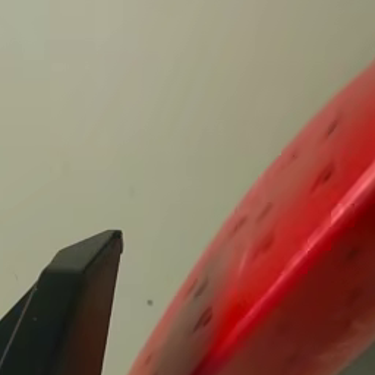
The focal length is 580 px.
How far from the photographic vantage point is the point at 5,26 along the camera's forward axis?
208 millimetres

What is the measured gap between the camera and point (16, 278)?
0.732 feet

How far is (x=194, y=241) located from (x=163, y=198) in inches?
0.66

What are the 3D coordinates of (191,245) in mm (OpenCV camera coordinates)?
(1, 18, 183)

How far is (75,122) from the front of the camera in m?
0.198

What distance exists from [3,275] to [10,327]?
141 mm

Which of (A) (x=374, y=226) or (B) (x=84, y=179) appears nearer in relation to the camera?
(A) (x=374, y=226)

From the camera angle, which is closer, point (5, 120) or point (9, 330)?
point (9, 330)

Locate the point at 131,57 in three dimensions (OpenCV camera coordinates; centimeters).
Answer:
(-1.7, -4.0, 18.4)

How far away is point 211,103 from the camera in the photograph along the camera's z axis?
173mm

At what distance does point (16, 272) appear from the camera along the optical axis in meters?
0.222

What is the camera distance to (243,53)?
166 millimetres

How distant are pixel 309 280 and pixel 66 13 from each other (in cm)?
13.0

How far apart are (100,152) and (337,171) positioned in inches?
4.15

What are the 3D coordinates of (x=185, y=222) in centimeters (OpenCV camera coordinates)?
(0.0, 1.1, 18.2)

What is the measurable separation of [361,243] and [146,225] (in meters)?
0.096

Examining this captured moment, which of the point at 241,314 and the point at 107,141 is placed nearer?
the point at 241,314

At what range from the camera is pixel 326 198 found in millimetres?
105

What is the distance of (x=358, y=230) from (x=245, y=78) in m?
0.076

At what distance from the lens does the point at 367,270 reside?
0.112 m

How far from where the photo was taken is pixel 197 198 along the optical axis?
179mm
